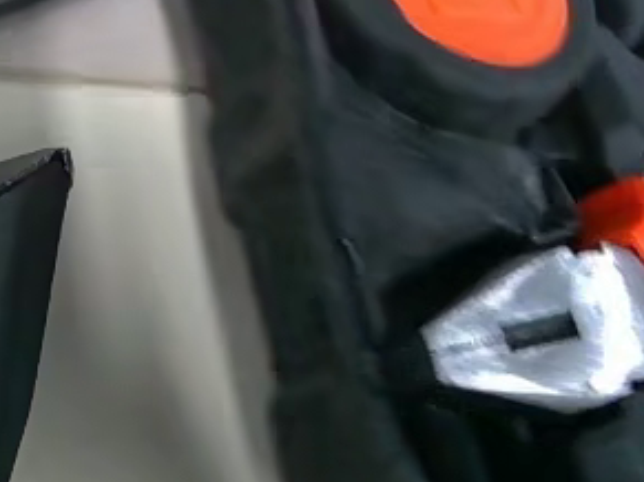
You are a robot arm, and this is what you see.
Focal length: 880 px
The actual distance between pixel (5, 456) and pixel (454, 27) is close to 8.2 cm.
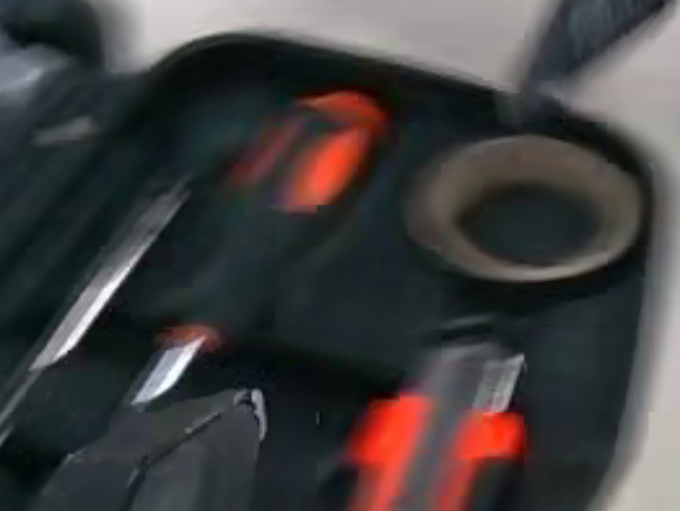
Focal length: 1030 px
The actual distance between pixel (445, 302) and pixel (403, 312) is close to 1.0 cm.
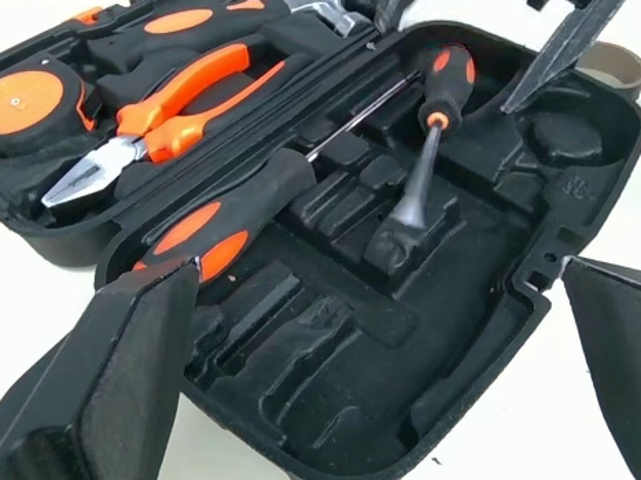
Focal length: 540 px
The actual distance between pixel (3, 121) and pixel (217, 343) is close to 15.0 cm.
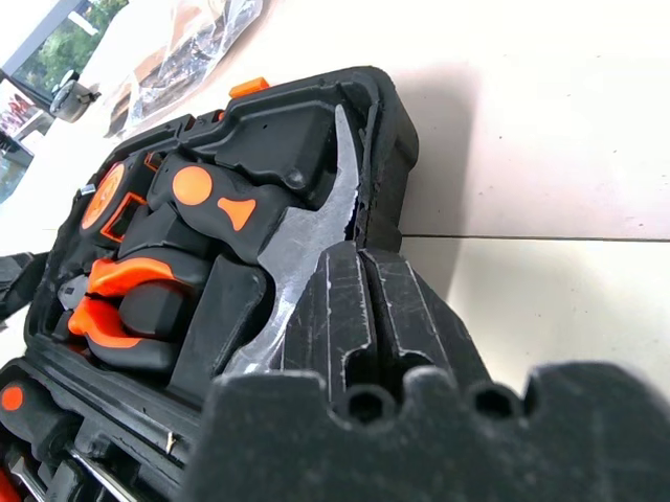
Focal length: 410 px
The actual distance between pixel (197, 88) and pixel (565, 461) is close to 33.3 cm.
